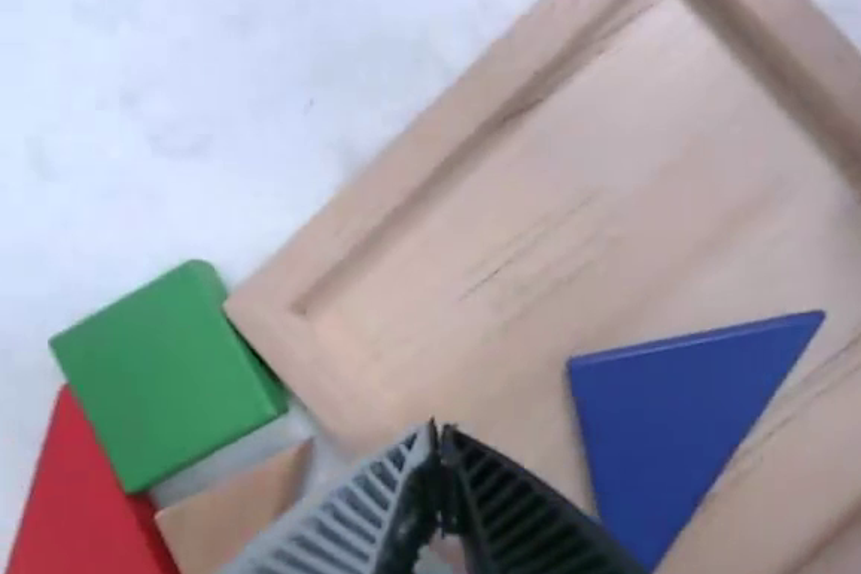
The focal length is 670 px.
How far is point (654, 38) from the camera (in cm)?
12.5
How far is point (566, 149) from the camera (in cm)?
12.8
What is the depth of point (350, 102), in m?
0.13
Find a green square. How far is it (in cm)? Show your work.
Pixel: (166, 369)
Endpoints: (126, 295), (212, 452)
Size in the image = √((212 - 126)² + (452 - 295)²) = 179 px
Actual size ≈ 3.5 cm
Depth = focal length × actual size / size in the image = 670 × 3.5 / 179 = 13.1 cm
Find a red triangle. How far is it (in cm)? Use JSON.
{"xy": [60, 565], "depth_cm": 13.4}
